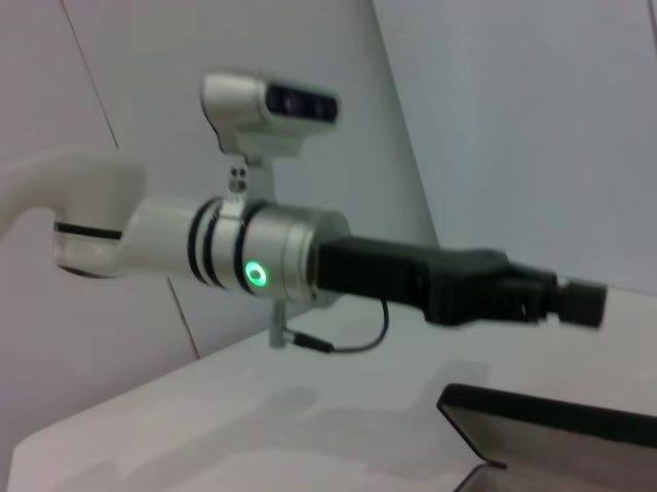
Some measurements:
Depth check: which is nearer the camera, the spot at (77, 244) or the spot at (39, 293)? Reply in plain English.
Should be the spot at (77, 244).
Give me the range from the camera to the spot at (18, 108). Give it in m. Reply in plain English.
That's 0.688m.
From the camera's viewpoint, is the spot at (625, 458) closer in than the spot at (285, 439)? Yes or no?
Yes
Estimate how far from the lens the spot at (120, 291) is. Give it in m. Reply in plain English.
Looks like 0.763m.
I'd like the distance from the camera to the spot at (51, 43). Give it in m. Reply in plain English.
0.689m or so.
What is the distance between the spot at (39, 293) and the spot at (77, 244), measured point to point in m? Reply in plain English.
Roughly 0.358m in a straight line.
